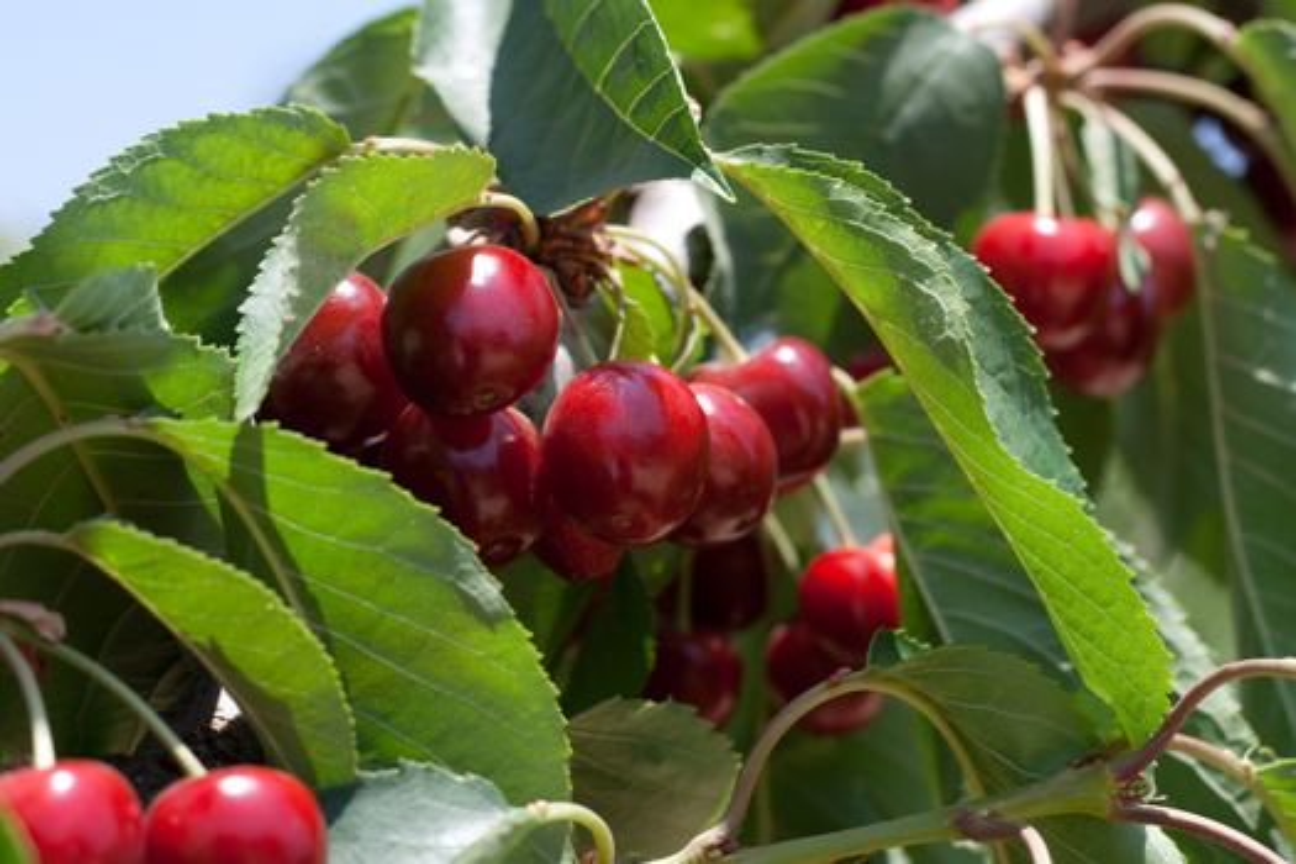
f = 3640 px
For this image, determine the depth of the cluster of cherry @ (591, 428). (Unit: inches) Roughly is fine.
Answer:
I'd say 18in.
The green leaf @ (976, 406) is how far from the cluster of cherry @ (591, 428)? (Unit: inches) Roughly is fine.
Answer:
Roughly 2in.
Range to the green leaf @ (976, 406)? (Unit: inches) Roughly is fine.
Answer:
It's 19in away.
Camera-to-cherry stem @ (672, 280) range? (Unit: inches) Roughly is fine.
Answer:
It's about 21in away.
